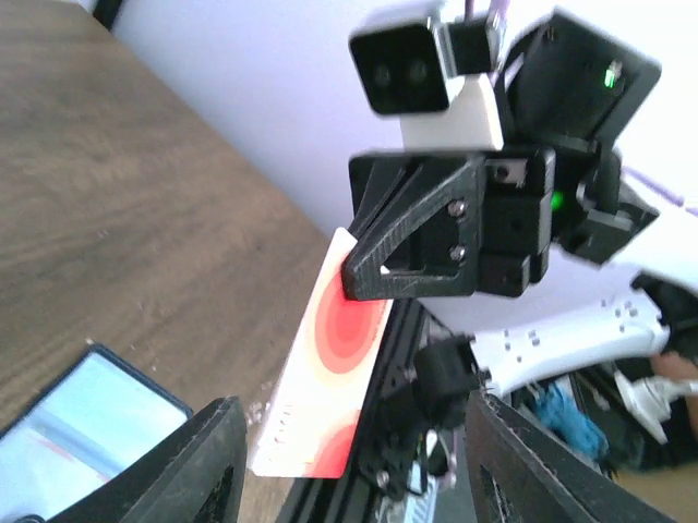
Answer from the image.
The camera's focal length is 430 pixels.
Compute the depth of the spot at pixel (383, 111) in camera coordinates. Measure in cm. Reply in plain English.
Around 20 cm.

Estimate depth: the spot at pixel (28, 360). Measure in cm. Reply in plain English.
Depth: 33 cm.

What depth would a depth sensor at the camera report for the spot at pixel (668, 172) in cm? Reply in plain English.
62 cm.

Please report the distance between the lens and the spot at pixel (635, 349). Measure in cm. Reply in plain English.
Roughly 44 cm.

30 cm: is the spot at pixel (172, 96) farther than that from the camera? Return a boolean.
True

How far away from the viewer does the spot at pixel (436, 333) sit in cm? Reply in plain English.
I'd estimate 79 cm.

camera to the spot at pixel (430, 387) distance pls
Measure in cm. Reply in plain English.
Looks like 47 cm.

